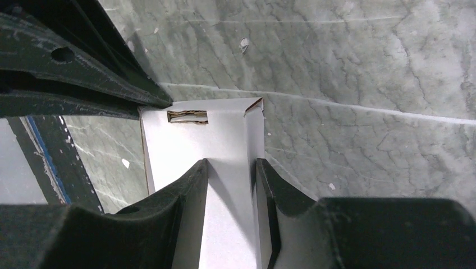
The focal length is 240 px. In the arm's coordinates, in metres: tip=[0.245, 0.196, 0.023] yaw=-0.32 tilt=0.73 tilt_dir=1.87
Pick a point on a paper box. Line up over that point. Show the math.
Paper box: at (210, 129)
Spot straight below the gripper: (233, 163)
Offset right in the picture ≈ -0.008 m
Offset up in the picture ≈ 0.024 m
Picture right, in the arm's axes = (cos(yaw), sin(yaw)) = (cos(-0.32), sin(-0.32)) = (0.949, -0.315)
Picture up, in the arm's axes = (-sin(yaw), cos(yaw)) = (0.315, 0.949)
Move = offset right × picture right + offset up × picture up = -0.008 × (0.949, -0.315) + 0.024 × (0.315, 0.949) = (0.000, 0.025) m
New position = tip + move = (0.245, 0.196) + (0.000, 0.025) = (0.245, 0.221) m
Length of the move = √(0.000² + 0.025²) = 0.025 m
Already lined up (within 0.02 m)? 0.025 ≥ 0.02, so no
